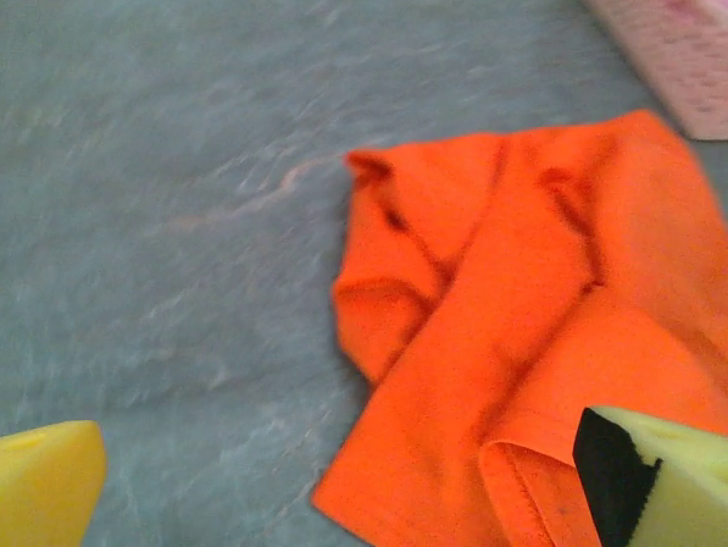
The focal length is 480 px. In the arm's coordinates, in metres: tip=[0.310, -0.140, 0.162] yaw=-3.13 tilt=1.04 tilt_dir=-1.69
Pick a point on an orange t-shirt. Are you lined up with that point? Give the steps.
Orange t-shirt: at (534, 277)
Where the gripper would land, going straight down: (274, 510)
Error right in the image ≈ 0.129 m
Error up in the image ≈ 0.108 m
Image right, in the arm's axes = (cos(yaw), sin(yaw)) = (cos(-3.13), sin(-3.13)) = (-1.000, -0.012)
Image up, in the arm's axes = (-sin(yaw), cos(yaw)) = (0.012, -1.000)
Move = error right × image right + error up × image up = 0.129 × (-1.000, -0.012) + 0.108 × (0.012, -1.000) = (-0.128, -0.110) m
Goal = tip + move = (0.310, -0.140) + (-0.128, -0.110) = (0.182, -0.250) m
Length of the move = √((-0.128)² + (-0.110)²) = 0.169 m
Lined up (within 0.02 m)? 0.169 ≥ 0.02, so no
